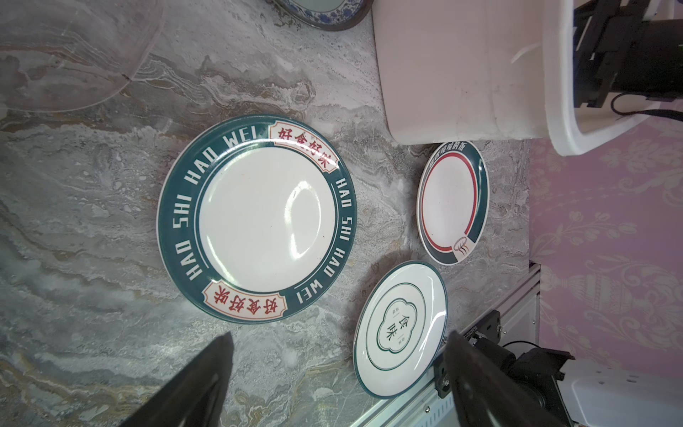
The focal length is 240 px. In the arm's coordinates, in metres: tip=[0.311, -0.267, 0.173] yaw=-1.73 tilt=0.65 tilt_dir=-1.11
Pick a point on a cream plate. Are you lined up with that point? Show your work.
Cream plate: pixel (402, 323)
Where the gripper would land if lowered vertically: (248, 251)
Error right in the image ≈ 0.206 m
Error up in the image ≈ -0.131 m
Image right, in the arm's axes = (cos(yaw), sin(yaw)) = (cos(-1.73), sin(-1.73)) = (-0.159, -0.987)
Image up, in the arm's axes = (-sin(yaw), cos(yaw)) = (0.987, -0.159)
Move = error right × image right + error up × image up = 0.206 × (-0.159, -0.987) + (-0.131) × (0.987, -0.159) = (-0.162, -0.182) m
New position = tip + move = (0.311, -0.267) + (-0.162, -0.182) = (0.149, -0.449) m
Length of the move = √((-0.162)² + (-0.182)²) = 0.244 m
Lined up (within 0.02 m)? 0.244 ≥ 0.02, so no
